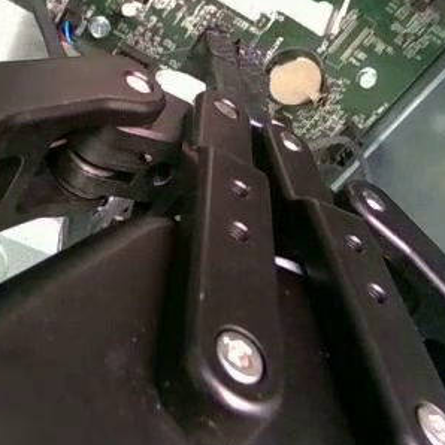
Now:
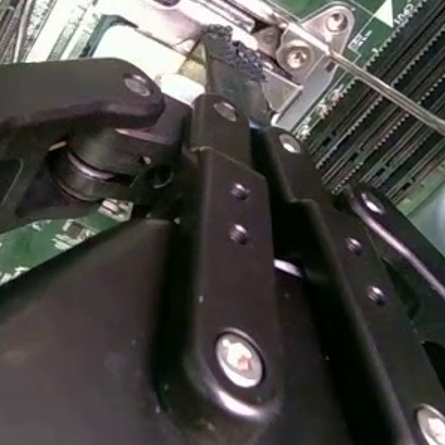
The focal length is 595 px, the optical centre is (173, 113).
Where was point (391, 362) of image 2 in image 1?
on the gripper
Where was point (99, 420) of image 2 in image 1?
on the gripper
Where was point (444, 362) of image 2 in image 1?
on the gripper
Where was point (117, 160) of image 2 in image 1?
moved
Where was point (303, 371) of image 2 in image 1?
on the gripper
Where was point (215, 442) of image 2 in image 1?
on the gripper
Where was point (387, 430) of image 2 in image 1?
on the gripper
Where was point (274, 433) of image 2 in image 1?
on the gripper
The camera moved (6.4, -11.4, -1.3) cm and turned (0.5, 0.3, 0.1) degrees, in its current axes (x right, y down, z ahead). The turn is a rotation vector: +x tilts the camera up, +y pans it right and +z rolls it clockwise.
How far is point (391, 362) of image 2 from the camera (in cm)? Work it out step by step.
In image 1: it moves with the camera, so can't triangulate
Depth: about 7.2 cm
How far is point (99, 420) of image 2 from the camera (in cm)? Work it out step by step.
In image 1: it moves with the camera, so can't triangulate
Depth: about 5.7 cm
